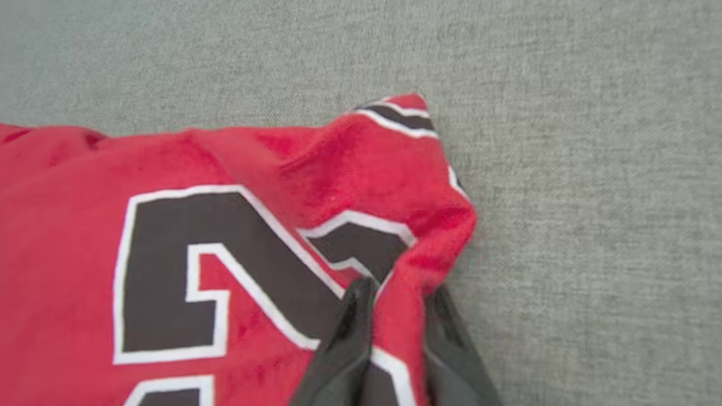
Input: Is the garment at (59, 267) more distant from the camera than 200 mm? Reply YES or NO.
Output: NO
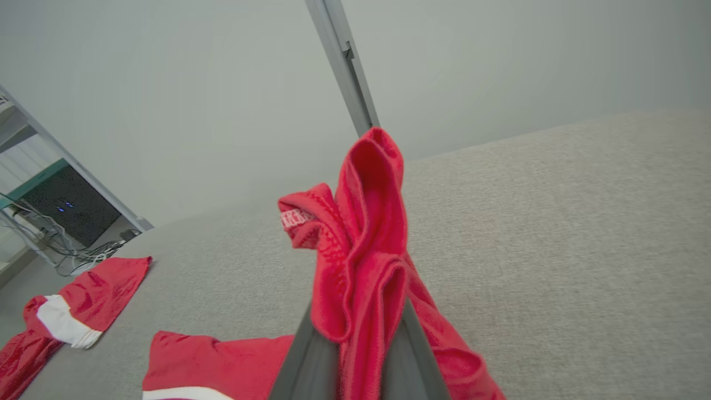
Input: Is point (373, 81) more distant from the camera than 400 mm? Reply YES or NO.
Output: YES
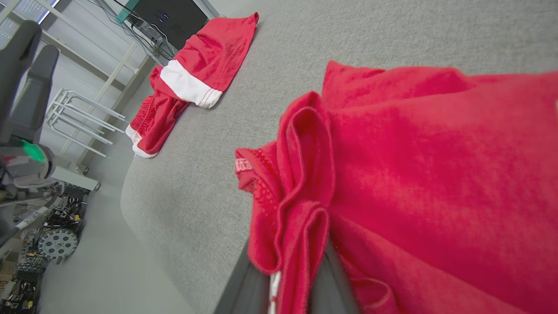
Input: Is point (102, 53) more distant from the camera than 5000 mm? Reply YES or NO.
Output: NO
